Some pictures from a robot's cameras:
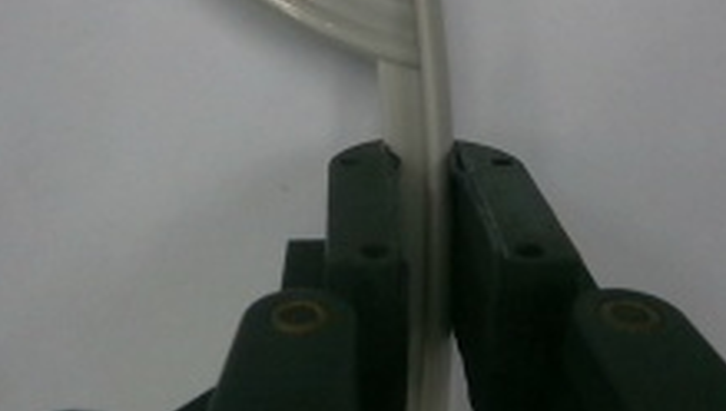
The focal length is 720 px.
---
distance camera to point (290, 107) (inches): 4.4
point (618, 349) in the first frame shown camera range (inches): 2.5
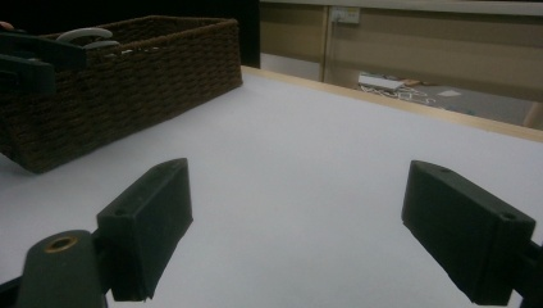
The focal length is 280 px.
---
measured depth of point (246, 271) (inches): 8.6
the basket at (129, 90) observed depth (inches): 15.2
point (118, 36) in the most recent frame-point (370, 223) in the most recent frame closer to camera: point (370, 223) in the most recent frame
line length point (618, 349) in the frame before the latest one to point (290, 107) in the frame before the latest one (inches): 2.5
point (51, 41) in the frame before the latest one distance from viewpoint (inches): 4.4
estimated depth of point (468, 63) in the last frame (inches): 52.4
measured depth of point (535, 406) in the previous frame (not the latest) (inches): 2.9
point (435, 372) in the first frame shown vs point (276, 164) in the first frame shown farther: point (276, 164) in the first frame shown
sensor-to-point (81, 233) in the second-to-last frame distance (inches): 4.5
